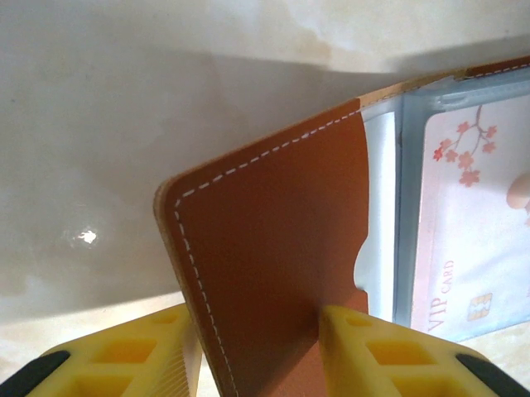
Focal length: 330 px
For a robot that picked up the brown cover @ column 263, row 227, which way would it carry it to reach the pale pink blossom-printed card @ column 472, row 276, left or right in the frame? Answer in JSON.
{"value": "right"}

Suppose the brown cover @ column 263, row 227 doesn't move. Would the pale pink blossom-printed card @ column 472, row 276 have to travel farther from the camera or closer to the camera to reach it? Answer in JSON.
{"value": "closer"}

